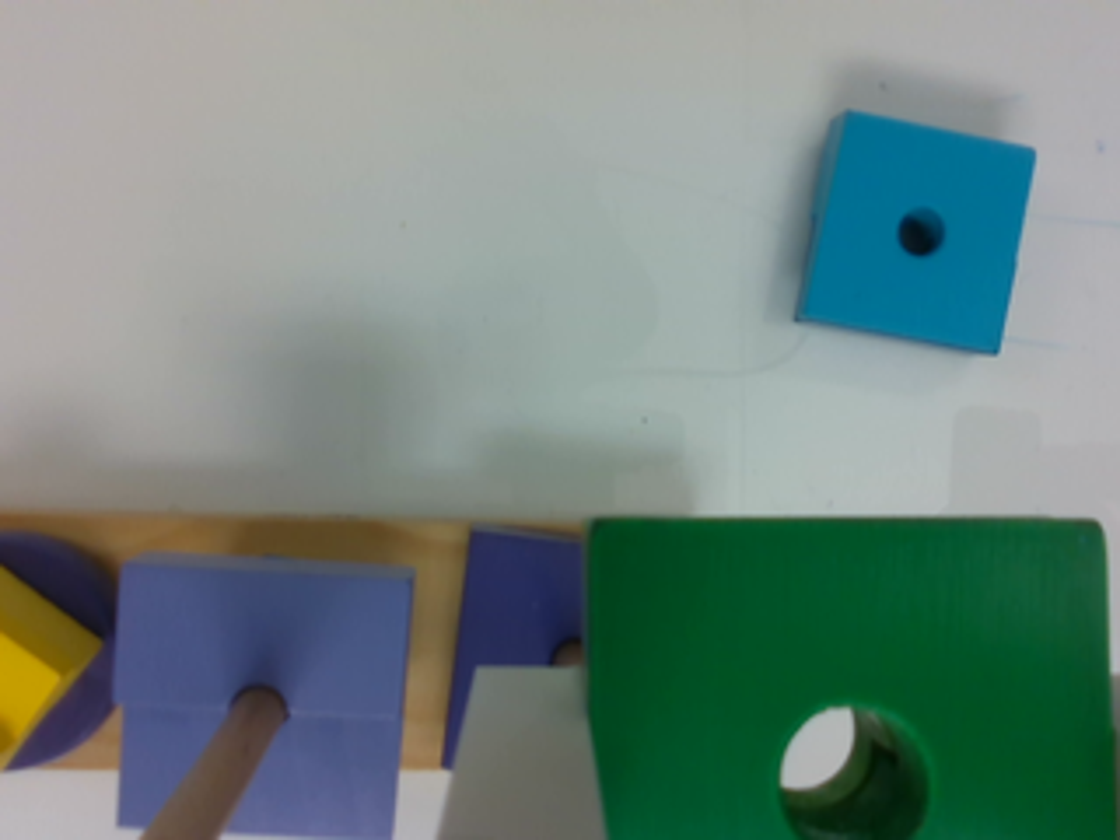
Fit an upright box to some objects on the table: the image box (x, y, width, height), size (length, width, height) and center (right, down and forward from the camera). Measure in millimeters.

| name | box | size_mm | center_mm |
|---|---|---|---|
| blue block | [798, 112, 238, 242] | [72, 71, 26] | [122, -64, 382] |

